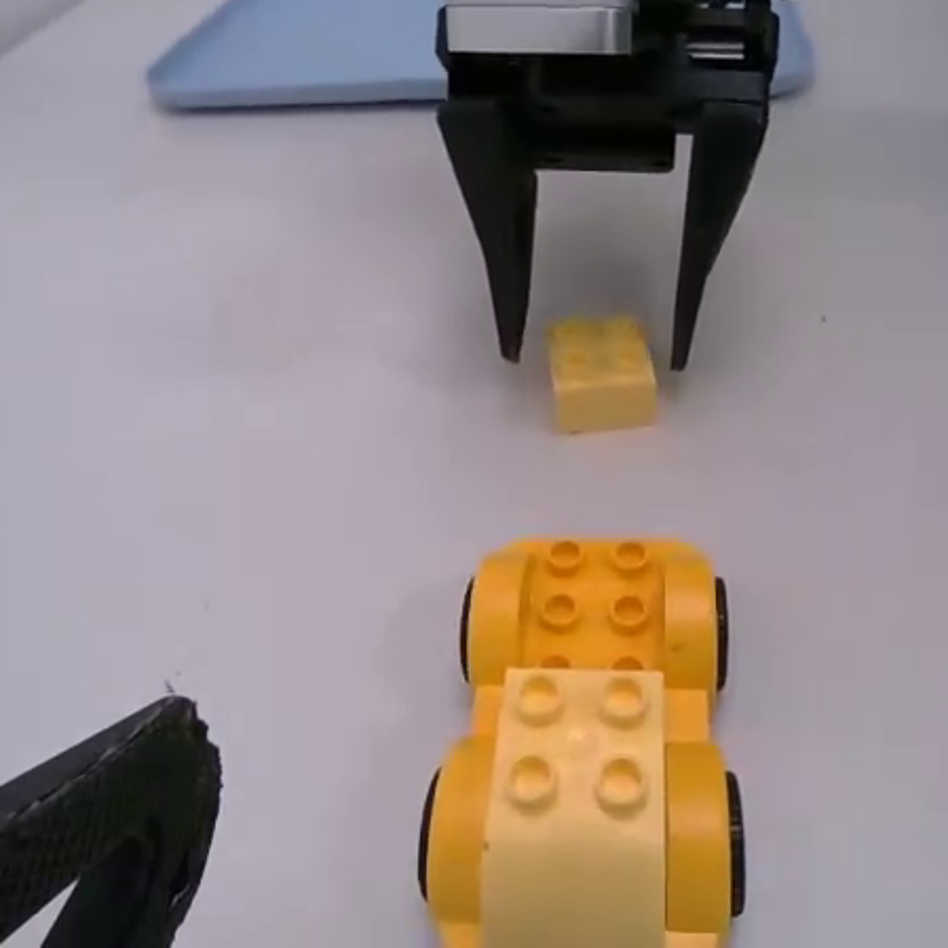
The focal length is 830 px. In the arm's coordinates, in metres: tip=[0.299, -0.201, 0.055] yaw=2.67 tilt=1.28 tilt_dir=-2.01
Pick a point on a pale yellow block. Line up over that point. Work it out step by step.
Pale yellow block: pixel (577, 801)
Going straight down, the gripper lands at: (640, 923)
Offset right in the image ≈ -0.010 m
Offset up in the image ≈ 0.017 m
Image right, in the arm's axes = (cos(yaw), sin(yaw)) = (cos(2.67), sin(2.67)) = (-0.891, 0.454)
Image up, in the arm's axes = (-sin(yaw), cos(yaw)) = (-0.454, -0.891)
Move = offset right * image right + offset up * image up = -0.010 * (-0.891, 0.454) + 0.017 * (-0.454, -0.891) = (0.001, -0.020) m
Target = tip + move = (0.299, -0.201) + (0.001, -0.020) = (0.300, -0.221) m
Length of the move = sqrt(0.001^2 + (-0.020)^2) = 0.02002 m
Lined up already (within 0.02 m)? 0.02002 >= 0.02, so no
